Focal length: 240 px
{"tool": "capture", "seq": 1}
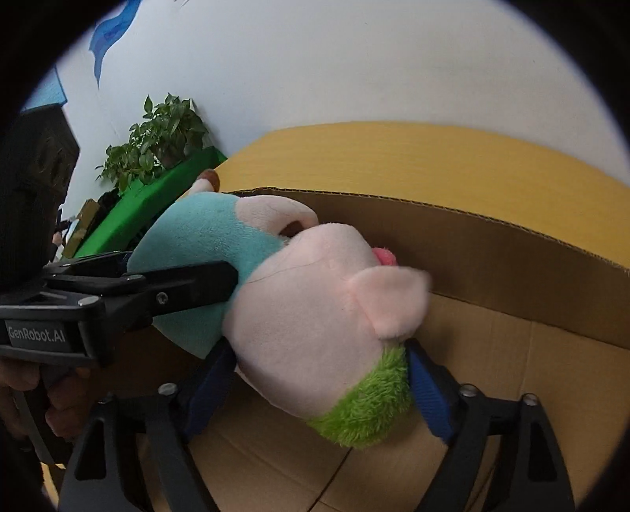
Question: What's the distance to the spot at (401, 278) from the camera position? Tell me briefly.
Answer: 4.0 in.

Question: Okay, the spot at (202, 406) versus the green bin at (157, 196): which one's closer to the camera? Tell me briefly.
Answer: The closer one is the spot at (202, 406).

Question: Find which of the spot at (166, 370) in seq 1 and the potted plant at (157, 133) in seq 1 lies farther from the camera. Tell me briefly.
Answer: That's the potted plant at (157, 133) in seq 1.

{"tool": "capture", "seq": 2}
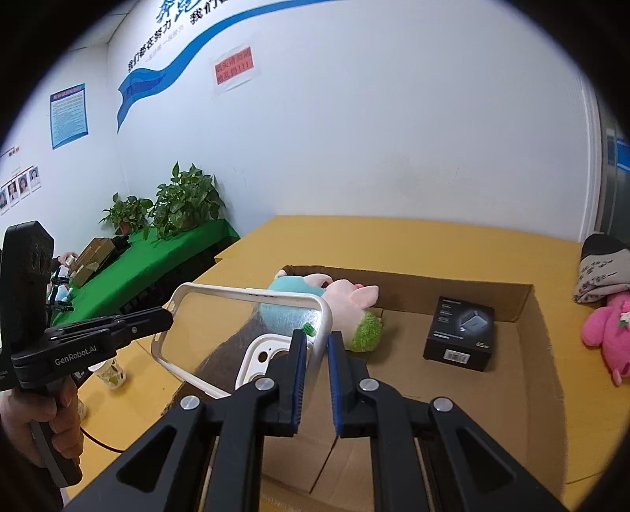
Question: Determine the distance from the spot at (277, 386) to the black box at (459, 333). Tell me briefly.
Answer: Estimated: 11.9 in.

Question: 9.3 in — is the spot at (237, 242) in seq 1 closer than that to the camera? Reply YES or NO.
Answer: YES

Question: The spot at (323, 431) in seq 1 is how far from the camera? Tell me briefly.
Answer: It's about 3.7 in away.

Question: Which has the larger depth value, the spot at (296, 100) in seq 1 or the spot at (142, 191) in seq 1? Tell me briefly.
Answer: It would be the spot at (142, 191) in seq 1.

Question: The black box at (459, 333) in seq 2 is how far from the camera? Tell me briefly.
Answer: Close to 11.3 in.

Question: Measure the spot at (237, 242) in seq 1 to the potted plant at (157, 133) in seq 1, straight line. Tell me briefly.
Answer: Straight line: 37.7 in.

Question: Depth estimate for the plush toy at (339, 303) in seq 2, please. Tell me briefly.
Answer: Roughly 13.0 in from the viewpoint.

